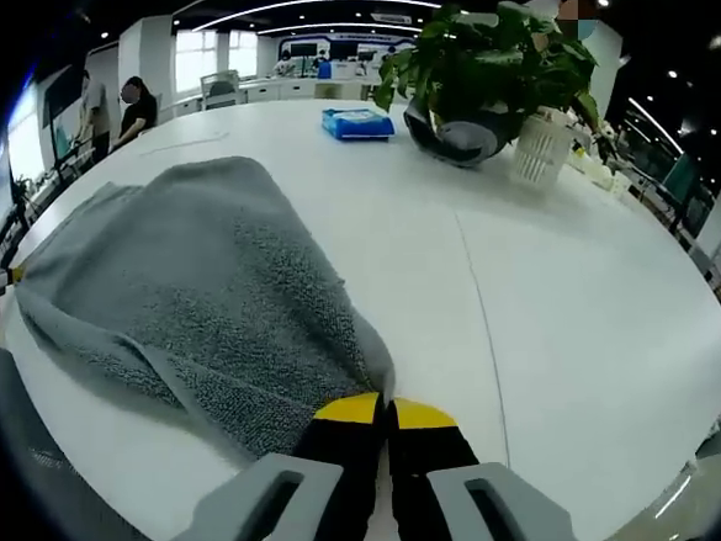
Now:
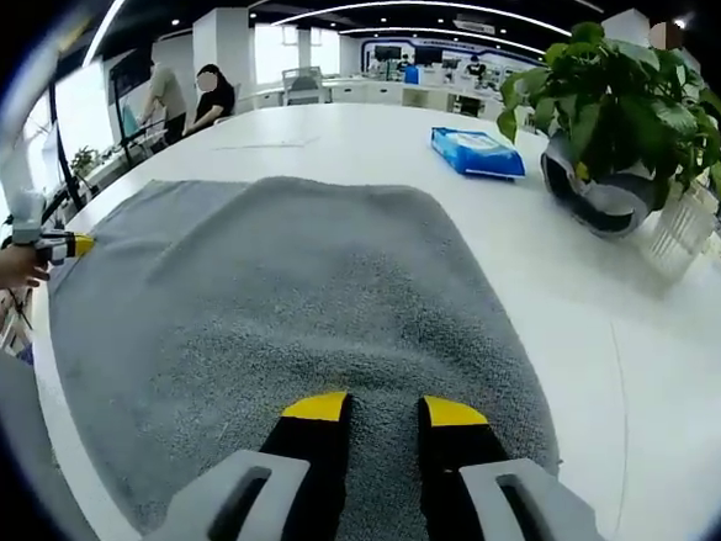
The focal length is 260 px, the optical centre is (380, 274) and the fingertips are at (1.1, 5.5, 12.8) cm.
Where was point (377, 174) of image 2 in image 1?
[271, 154]
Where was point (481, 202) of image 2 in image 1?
[356, 161]
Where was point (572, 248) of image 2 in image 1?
[436, 182]
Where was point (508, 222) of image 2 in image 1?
[378, 171]
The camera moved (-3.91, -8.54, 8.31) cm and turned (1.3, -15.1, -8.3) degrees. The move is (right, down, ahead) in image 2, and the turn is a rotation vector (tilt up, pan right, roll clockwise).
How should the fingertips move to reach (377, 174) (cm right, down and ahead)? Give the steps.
In image 1: (271, 154)
Lens distortion: too large to triangulate
Depth by eye ≈ 31.9 cm
Right of the camera ≈ -0.4 cm
Down from the camera ≈ -12.9 cm
Offset = (right, down, depth) - fingertips = (-0.4, -12.9, 31.9) - (1.1, 5.5, 12.8) = (-1.5, -18.4, 19.1) cm
Between the fingers? no
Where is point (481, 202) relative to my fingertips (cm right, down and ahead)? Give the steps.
In image 1: (356, 161)
Lens distortion: too large to triangulate
Depth by eye ≈ 27.6 cm
Right of the camera ≈ 11.6 cm
Down from the camera ≈ -8.2 cm
Offset = (right, down, depth) - fingertips = (11.6, -8.2, 27.6) - (1.1, 5.5, 12.8) = (10.5, -13.7, 14.8) cm
Between the fingers? no
